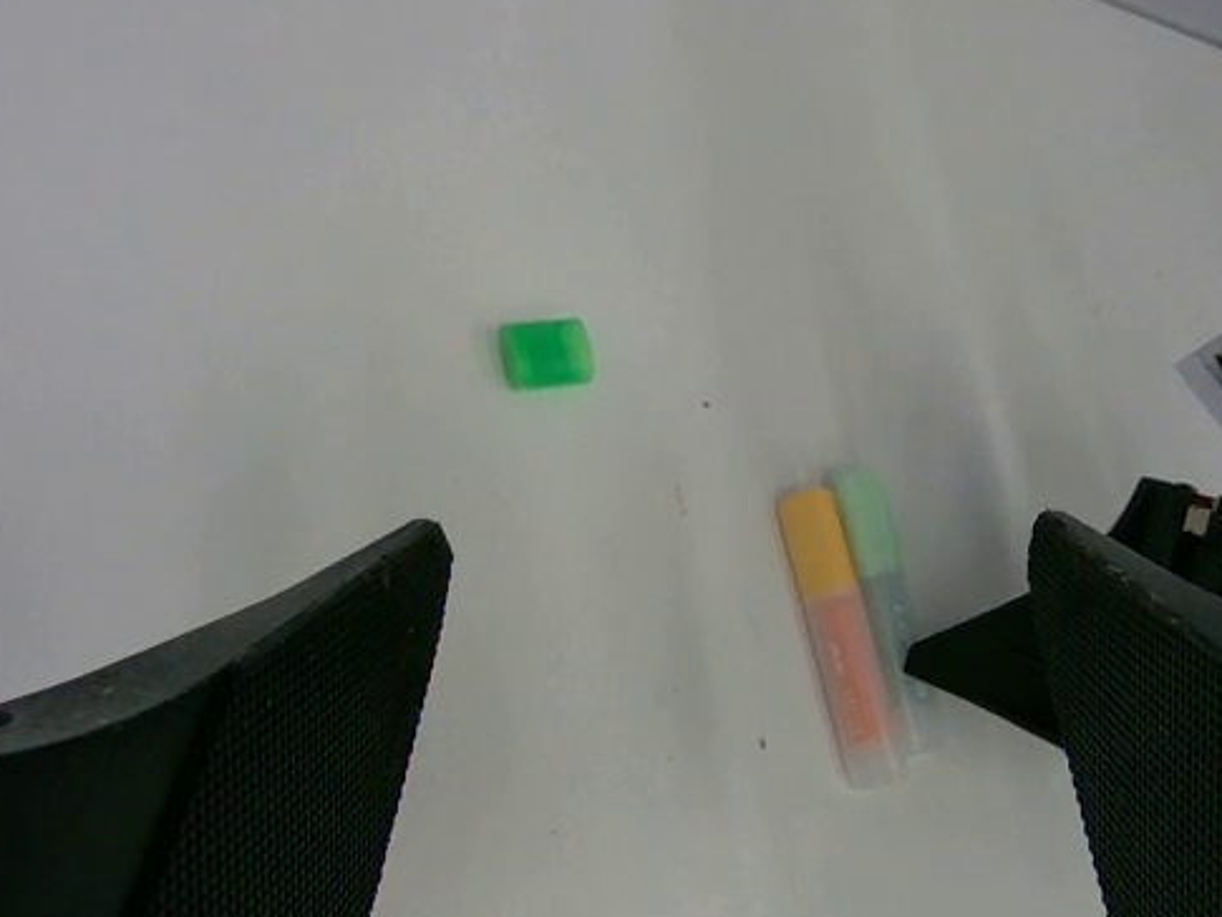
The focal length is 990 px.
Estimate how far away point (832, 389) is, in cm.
45.5
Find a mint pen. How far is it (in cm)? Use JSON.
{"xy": [875, 588], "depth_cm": 40.5}
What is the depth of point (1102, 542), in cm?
13.0
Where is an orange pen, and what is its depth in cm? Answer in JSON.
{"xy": [830, 633], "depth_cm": 38.9}
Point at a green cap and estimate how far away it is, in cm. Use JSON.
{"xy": [545, 351], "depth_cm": 37.4}
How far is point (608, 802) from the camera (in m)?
0.332
